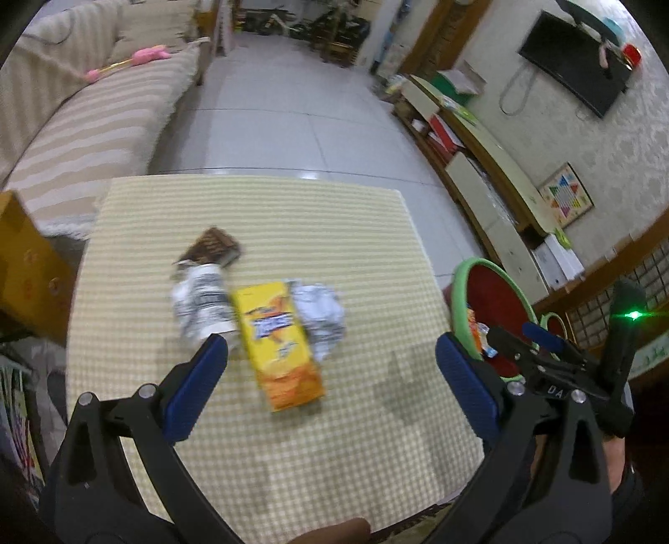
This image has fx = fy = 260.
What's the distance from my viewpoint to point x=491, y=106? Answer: 135.3 cm
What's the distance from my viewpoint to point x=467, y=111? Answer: 138.0 cm
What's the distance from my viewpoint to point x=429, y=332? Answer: 34.9 cm
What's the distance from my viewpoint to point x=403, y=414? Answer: 27.3 cm
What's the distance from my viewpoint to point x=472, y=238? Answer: 130.8 cm
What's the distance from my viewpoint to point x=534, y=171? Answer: 118.2 cm
